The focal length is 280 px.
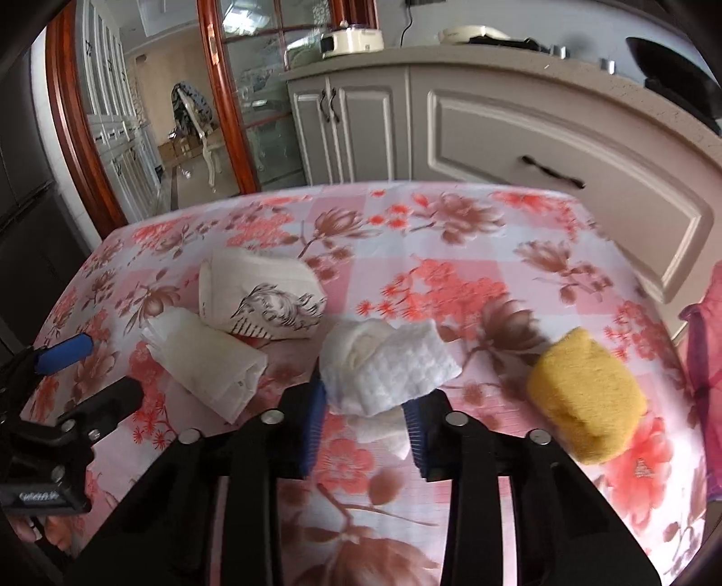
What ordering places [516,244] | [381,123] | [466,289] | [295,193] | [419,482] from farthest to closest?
[381,123]
[295,193]
[516,244]
[466,289]
[419,482]

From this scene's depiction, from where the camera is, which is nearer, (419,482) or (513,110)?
(419,482)

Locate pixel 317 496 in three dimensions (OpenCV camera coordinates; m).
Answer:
(-0.021, 0.092, 0.104)

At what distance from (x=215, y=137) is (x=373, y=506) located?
2.716 meters

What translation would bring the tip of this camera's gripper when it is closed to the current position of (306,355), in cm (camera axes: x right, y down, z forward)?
(-3.4, -0.3, 3.0)

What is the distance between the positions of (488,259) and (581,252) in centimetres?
10.8

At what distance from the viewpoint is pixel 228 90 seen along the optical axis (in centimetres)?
88.5

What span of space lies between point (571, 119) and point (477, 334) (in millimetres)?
418

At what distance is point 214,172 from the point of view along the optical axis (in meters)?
2.172

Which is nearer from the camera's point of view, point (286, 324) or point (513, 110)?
point (286, 324)

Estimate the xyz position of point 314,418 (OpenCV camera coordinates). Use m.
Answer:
(-0.016, 0.040, 0.085)

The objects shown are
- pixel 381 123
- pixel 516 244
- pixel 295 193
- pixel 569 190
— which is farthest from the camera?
pixel 381 123

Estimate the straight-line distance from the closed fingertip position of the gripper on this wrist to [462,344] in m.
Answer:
0.063

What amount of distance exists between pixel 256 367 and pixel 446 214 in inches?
8.38

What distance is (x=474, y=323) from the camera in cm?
16.3

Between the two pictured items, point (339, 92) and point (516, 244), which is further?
point (339, 92)

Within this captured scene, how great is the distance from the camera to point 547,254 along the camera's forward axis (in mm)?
202

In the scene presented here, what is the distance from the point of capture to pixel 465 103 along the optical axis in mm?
431

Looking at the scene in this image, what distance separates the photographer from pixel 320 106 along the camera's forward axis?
81.6 cm

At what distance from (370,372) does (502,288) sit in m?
0.134

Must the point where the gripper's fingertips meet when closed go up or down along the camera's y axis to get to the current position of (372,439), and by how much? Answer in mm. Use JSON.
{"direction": "down", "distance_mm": 29}

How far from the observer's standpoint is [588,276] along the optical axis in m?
0.179

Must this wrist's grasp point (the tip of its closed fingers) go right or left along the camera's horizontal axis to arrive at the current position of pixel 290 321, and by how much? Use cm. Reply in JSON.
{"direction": "left", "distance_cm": 4.1}

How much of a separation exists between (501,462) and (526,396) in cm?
7.7

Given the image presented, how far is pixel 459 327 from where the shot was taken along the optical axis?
16.3 cm

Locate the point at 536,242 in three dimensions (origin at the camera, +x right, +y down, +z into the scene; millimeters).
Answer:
(158, -50, 214)

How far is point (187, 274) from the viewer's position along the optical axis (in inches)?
9.04
